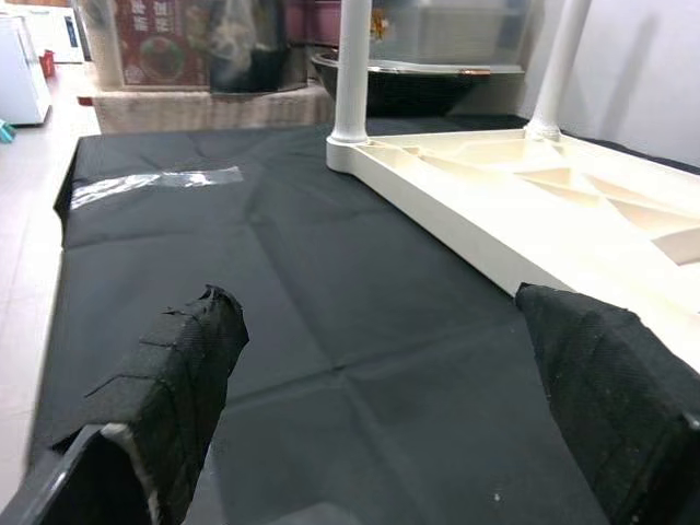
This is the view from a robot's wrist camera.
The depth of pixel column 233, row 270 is 31.2 centimeters.
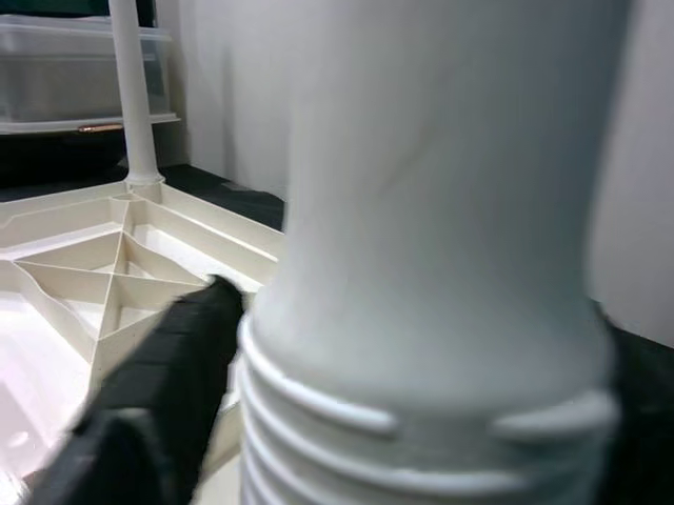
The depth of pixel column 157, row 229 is 49.8 centimeters.
